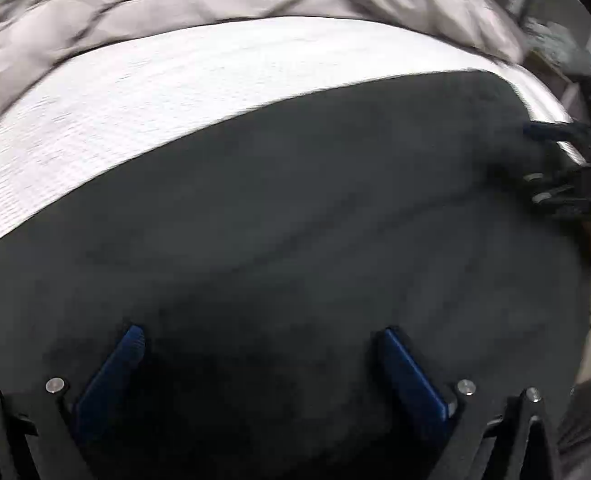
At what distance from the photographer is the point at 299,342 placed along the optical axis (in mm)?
125

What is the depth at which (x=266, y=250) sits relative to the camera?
0.485 feet

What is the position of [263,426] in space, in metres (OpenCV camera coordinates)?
(-0.011, 0.080, 0.102)

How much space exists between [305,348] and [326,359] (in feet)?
0.037

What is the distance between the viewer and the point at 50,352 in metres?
0.099

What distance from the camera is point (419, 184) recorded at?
0.176 metres

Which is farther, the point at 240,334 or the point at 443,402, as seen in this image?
the point at 240,334

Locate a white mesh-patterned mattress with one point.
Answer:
(141, 92)

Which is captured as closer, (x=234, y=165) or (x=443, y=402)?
(x=443, y=402)

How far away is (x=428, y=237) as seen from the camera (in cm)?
16.4

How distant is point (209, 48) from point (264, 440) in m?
0.405

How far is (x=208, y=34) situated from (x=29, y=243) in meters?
0.369

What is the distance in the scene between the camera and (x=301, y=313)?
132mm

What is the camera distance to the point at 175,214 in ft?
0.501

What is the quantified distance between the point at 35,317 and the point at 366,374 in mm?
185

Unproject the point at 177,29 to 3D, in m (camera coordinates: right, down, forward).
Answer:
(-0.171, -0.337, 0.326)

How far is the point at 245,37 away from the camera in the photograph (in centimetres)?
32.1
